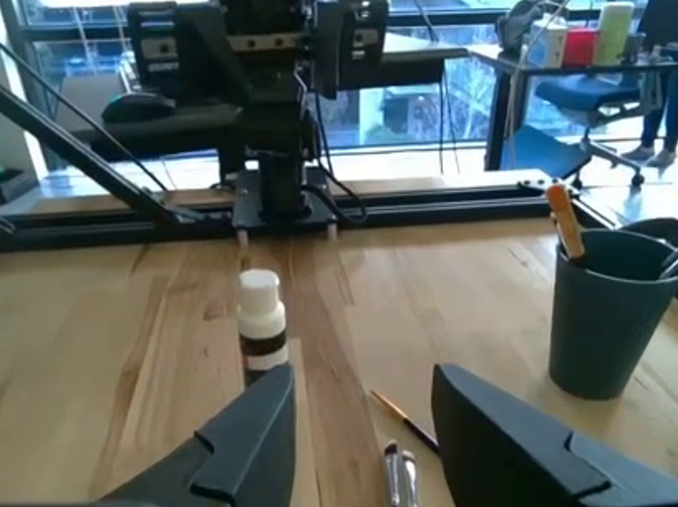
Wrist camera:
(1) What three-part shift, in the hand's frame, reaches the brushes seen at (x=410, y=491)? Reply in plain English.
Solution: You'd move 4.2 cm right, 17.2 cm down and 16.5 cm forward.
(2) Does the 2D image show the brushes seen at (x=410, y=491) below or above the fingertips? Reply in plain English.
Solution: The brushes seen at (x=410, y=491) appears below the fingertips in the 2D image.
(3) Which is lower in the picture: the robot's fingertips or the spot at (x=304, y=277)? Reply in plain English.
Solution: In the picture, the robot's fingertips appear lower than the spot at (x=304, y=277).
